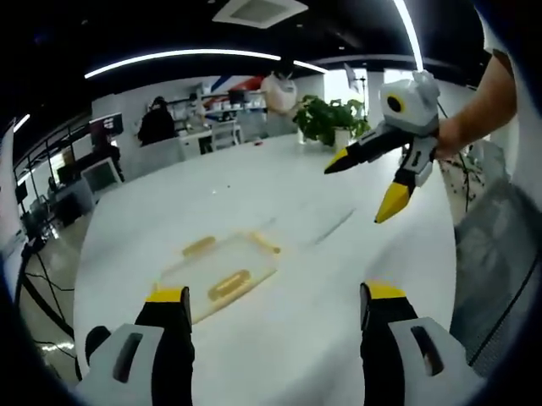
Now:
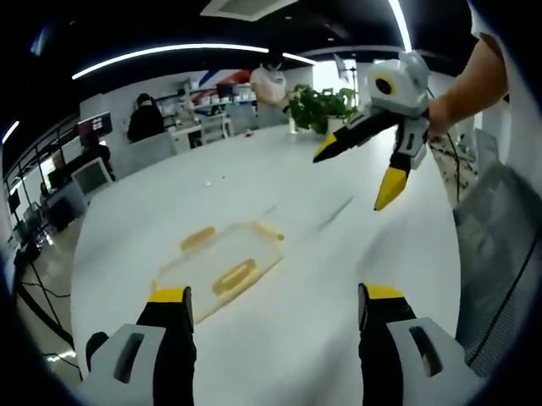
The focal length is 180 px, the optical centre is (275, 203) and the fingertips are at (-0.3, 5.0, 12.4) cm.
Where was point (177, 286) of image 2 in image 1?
[175, 287]
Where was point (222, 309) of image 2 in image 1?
[217, 313]
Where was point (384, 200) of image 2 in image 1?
[386, 213]
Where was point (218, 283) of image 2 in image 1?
[213, 290]
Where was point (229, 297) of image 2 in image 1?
[224, 303]
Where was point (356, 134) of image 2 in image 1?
[367, 150]
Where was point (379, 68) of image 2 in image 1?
[391, 86]
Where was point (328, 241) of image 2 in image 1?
[324, 254]
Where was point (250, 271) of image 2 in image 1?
[244, 281]
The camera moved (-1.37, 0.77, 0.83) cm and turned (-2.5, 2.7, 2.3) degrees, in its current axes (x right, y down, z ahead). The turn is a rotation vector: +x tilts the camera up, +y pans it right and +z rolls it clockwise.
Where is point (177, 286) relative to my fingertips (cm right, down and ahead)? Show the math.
Same point in image 1: (175, 287)
Lens distortion: too large to triangulate
Estimated depth ≈ 19.4 cm
Right of the camera ≈ -13.0 cm
Down from the camera ≈ 11.0 cm
Offset = (right, down, depth) - fingertips = (-13.0, 11.0, 19.4) - (-0.3, 5.0, 12.4) = (-12.7, 6.0, 7.0) cm
Between the fingers? no
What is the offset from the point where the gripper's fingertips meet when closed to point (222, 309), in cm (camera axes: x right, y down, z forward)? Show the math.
Same point in image 1: (217, 313)
Lens distortion: too large to triangulate
Estimated depth ≈ 17.0 cm
Right of the camera ≈ -6.0 cm
Down from the camera ≈ 11.9 cm
Offset = (right, down, depth) - fingertips = (-6.0, 11.9, 17.0) - (-0.3, 5.0, 12.4) = (-5.7, 6.9, 4.6) cm
Between the fingers? no
